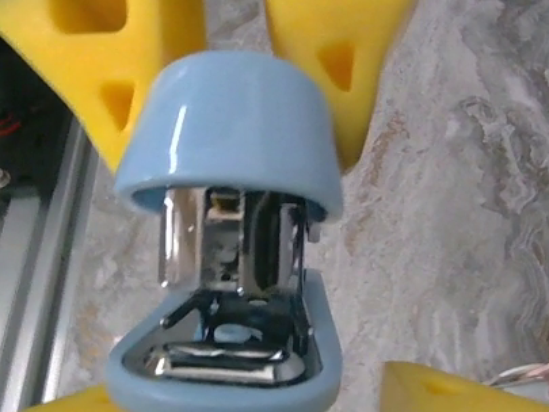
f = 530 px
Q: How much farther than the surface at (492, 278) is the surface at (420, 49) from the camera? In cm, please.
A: 12.3
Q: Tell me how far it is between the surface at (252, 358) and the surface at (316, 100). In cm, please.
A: 3.1
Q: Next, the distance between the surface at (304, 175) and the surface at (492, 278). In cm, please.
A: 27.6
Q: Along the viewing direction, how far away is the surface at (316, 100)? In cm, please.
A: 6.2
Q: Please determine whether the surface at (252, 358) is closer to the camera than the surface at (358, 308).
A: yes
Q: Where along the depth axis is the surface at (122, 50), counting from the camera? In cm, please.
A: 6.8
